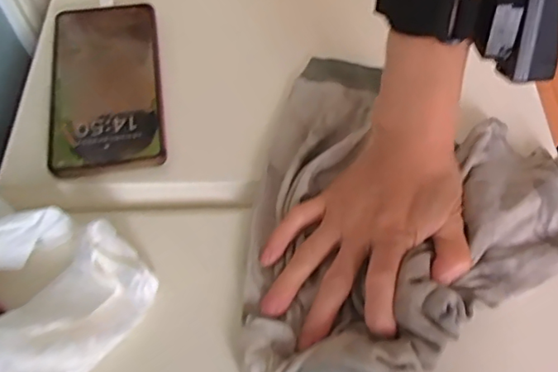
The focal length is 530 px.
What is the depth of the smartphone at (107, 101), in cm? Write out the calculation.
Edges: (107, 6), (107, 170)
Real span across the line of sight ≈ 12.1 cm
Apparent span = 170 - 6 = 164 px
Depth = focal length × real span / apparent span = 530 × 12.1 / 164 = 39.1 cm
